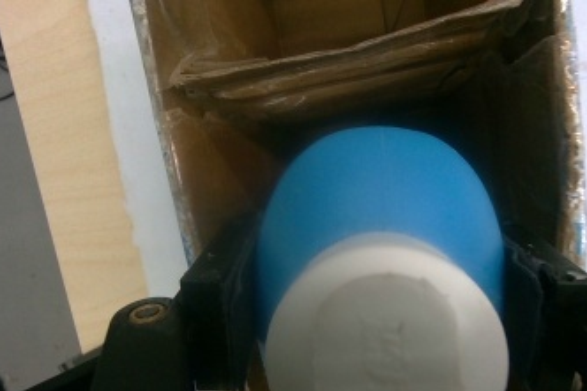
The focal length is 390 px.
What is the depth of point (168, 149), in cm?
10.3
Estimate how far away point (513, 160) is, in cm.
10.8
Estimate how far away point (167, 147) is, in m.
0.103
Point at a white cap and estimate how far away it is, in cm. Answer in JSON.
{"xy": [386, 347], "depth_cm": 5.9}
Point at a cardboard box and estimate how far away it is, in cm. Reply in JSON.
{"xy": [274, 71], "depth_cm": 10.9}
